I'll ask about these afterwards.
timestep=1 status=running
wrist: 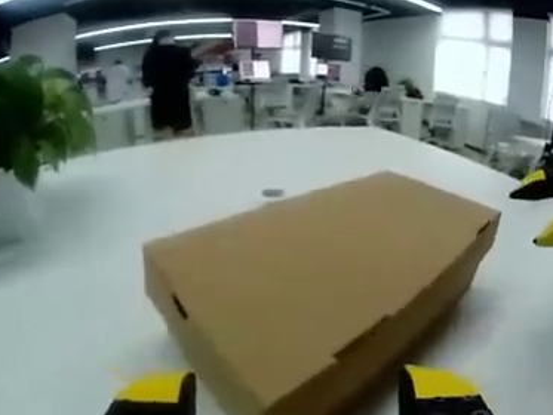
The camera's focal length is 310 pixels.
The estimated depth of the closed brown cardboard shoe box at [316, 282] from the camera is eighteen centimetres.
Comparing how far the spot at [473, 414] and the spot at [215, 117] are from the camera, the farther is the spot at [215, 117].
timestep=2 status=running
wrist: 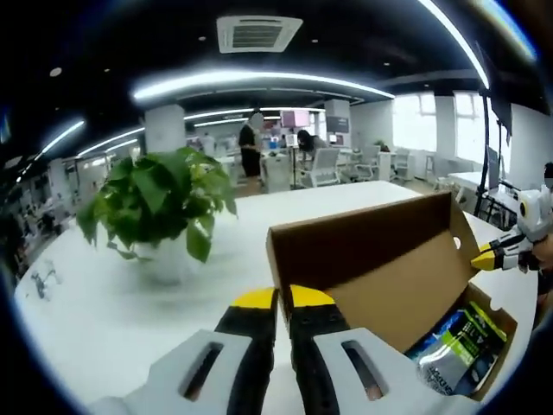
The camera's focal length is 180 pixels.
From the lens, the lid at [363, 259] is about sixteen centimetres away.
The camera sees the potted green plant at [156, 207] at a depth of twenty centimetres.
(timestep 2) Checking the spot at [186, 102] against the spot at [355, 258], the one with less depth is the spot at [355, 258].
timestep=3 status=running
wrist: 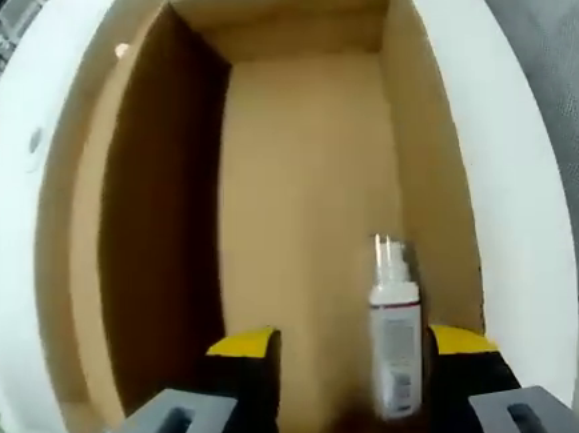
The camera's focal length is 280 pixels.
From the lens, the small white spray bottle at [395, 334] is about thirteen centimetres away.
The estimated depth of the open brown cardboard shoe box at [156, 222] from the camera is fifteen centimetres.
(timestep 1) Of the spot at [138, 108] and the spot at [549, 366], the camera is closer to the spot at [549, 366].
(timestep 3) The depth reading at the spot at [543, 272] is fourteen centimetres.
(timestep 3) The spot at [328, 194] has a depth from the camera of eighteen centimetres.
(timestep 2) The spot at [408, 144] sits four hundred eighteen centimetres from the camera.
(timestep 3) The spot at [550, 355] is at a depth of thirteen centimetres.
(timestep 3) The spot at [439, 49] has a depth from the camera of nineteen centimetres.
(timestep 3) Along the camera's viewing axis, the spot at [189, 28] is sixteen centimetres out.
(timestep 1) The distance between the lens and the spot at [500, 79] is three hundred seventy-five centimetres.
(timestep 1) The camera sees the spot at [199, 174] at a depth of sixty-five centimetres.
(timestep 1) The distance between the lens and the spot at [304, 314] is fifteen centimetres.
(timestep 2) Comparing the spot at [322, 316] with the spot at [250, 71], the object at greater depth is the spot at [250, 71].
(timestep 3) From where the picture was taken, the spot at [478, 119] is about seventeen centimetres away.
